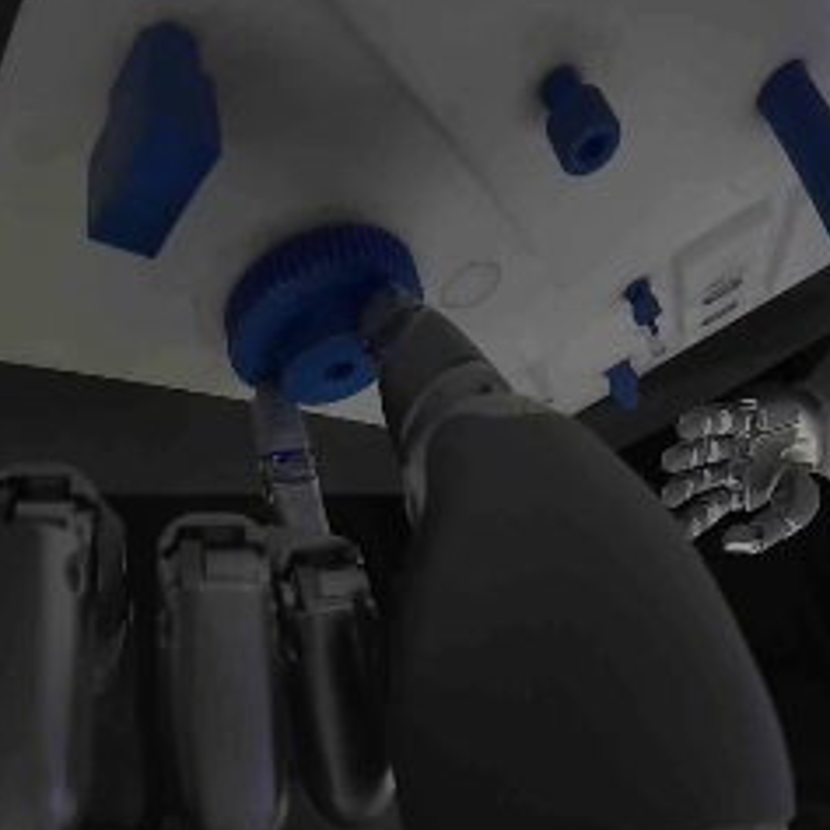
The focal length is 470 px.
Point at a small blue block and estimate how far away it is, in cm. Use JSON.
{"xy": [159, 138], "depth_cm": 5.2}
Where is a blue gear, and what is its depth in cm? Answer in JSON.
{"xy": [292, 320], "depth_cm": 12.6}
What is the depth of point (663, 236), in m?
0.172
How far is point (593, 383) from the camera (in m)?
0.323
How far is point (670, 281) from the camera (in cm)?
21.0
